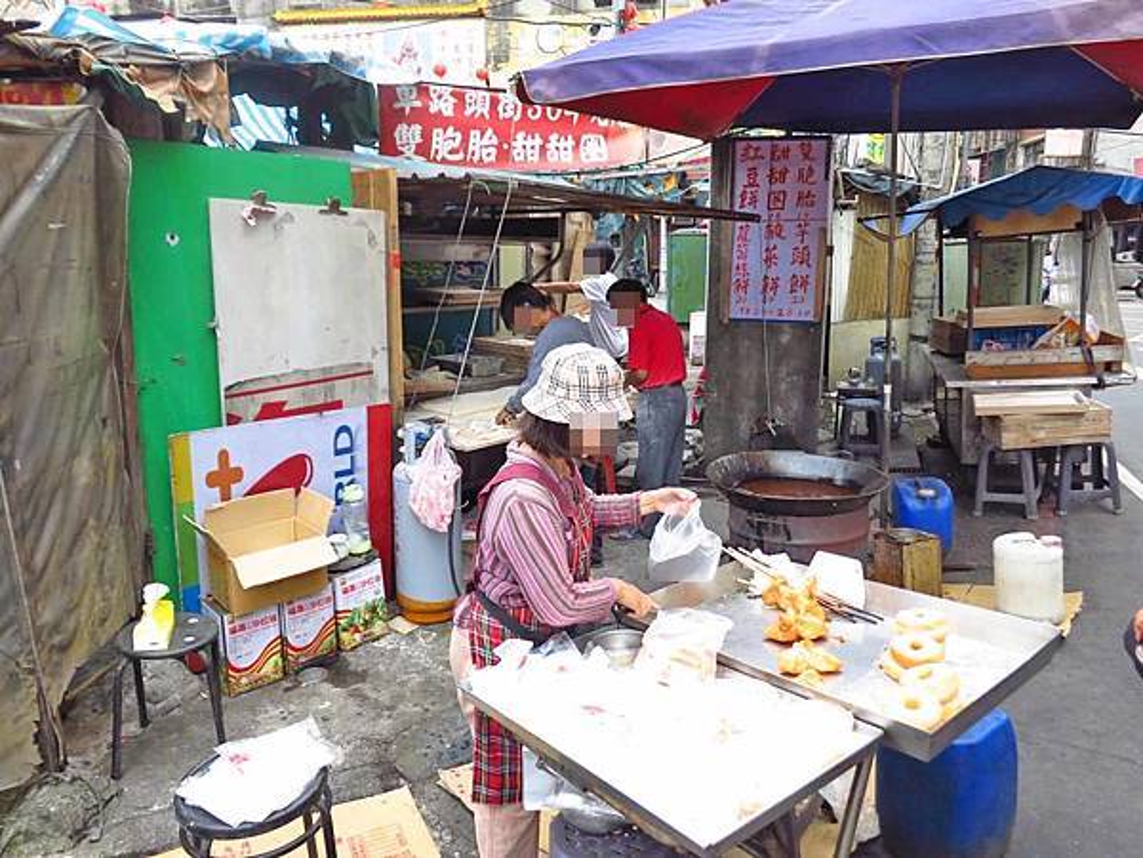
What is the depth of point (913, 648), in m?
2.639
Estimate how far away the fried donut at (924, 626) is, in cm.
281.4
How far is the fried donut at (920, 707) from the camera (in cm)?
235.9
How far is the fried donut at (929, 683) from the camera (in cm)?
246.9
